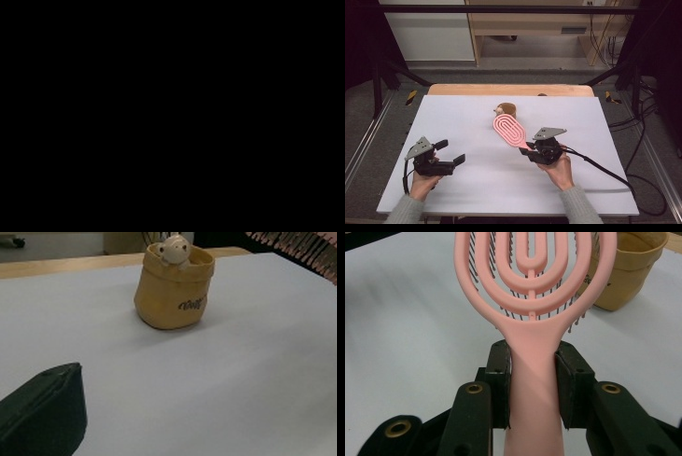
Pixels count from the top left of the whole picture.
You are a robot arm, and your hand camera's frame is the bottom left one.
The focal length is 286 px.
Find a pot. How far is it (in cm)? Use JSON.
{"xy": [175, 292], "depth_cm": 29.7}
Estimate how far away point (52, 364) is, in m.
0.248
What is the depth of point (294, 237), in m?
0.196
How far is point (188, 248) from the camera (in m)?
0.270
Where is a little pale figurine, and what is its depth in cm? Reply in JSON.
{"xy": [175, 248], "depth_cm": 26.4}
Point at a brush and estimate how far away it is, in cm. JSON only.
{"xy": [320, 248], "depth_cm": 19.6}
